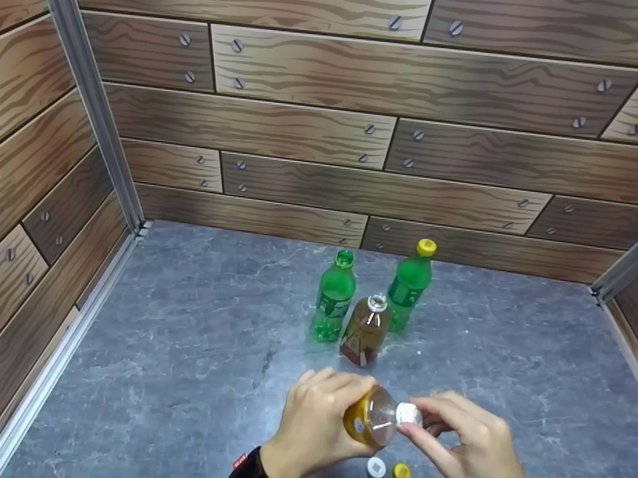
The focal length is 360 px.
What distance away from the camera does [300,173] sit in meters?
0.79

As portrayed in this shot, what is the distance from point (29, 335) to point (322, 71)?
0.73m

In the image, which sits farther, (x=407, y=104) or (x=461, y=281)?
(x=461, y=281)

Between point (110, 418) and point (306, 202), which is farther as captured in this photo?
point (306, 202)

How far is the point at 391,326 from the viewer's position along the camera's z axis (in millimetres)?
784

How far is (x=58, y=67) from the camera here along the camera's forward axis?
1.969 feet

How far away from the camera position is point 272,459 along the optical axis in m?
0.42

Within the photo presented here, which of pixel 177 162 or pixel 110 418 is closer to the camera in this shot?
pixel 110 418

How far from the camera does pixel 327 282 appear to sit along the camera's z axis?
64.0 centimetres

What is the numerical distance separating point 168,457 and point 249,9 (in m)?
0.74

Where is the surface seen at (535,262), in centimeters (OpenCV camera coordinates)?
(52.7, 5.7, 93.9)

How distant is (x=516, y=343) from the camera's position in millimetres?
808

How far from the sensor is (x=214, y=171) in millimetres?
809

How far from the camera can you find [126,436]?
582 mm

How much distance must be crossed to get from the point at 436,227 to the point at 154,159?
0.67m

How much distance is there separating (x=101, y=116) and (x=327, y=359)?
26.47 inches

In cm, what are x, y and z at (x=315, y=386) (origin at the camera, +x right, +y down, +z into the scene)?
(-0.5, 17.7, 44.1)

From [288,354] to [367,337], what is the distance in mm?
167

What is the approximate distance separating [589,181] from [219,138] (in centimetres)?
74.6

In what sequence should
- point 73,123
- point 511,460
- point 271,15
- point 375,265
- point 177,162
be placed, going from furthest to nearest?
point 375,265
point 177,162
point 73,123
point 271,15
point 511,460

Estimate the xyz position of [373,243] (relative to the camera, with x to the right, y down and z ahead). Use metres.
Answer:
(0.135, 0.010, 0.930)

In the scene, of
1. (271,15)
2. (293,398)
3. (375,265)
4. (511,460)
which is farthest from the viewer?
(375,265)

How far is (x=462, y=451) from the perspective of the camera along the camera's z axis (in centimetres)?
38.5
